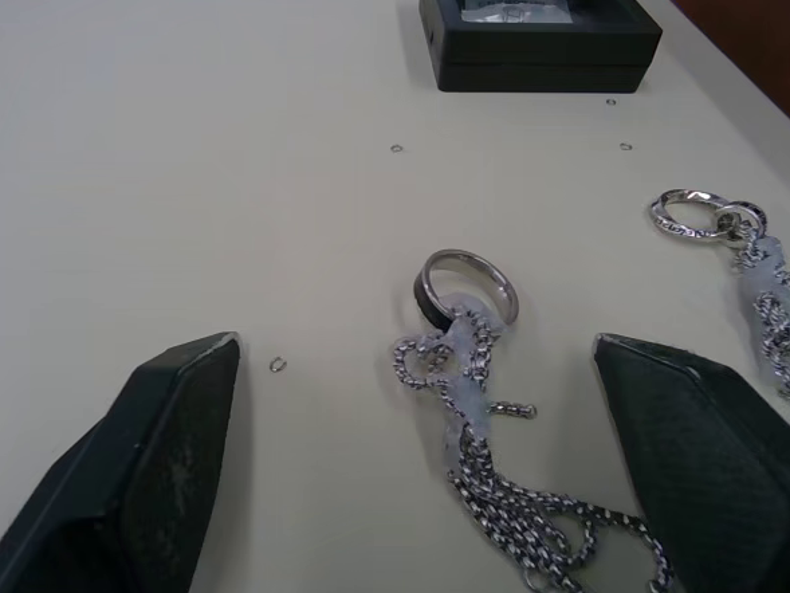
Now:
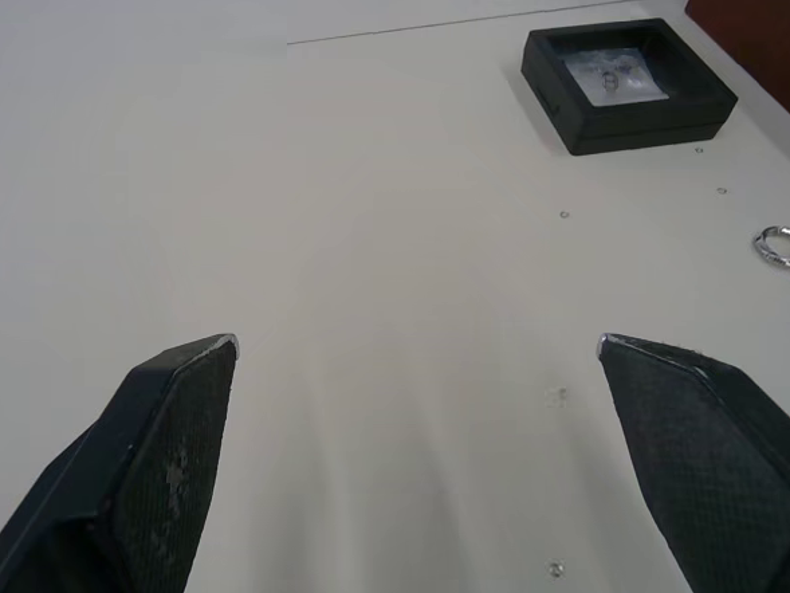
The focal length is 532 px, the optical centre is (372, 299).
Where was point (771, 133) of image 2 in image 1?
[715, 92]
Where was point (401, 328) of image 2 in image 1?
[92, 256]
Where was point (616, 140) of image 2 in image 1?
[497, 74]
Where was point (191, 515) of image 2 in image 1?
on the gripper
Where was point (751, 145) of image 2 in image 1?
[684, 102]
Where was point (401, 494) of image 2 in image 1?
out of view
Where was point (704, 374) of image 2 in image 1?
on the gripper
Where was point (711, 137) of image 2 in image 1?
[632, 90]
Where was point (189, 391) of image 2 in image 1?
on the gripper
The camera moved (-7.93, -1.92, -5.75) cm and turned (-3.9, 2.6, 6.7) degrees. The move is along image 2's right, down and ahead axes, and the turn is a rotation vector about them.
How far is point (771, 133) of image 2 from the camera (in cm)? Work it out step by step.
Match in image 1: (715, 92)
Lens distortion: small
With the camera's turn undone = (715, 92) rotated by (3.9, -2.6, -6.7) degrees = (664, 18)
Shift in y = 18 - 133 = -115 px
Pixels from centre = 18 - 299 = -281 px
Depth = (focal length * move down - pixels from centre * move ahead) / shift = (532 * (-1.92) - (-281) * (-5.75)) / (-115) = (-1021.44 - 1615.75) / (-115) = -2637.19 / (-115) = 22.9 cm
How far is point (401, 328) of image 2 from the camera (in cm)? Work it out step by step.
Match in image 1: (92, 256)
Lens distortion: small
With the camera's turn undone = (92, 256) rotated by (3.9, -2.6, -6.7) degrees = (53, 253)
Shift in x = 53 - 401 = -348 px
Pixels from centre = 53 - 372 = -319 px
Depth = (focal length * move right - pixels from centre * move ahead) / shift = (532 * (-7.93) - (-319) * (-5.75)) / (-348) = (-4218.76 - 1834.25) / (-348) = -6053.01 / (-348) = 17.4 cm
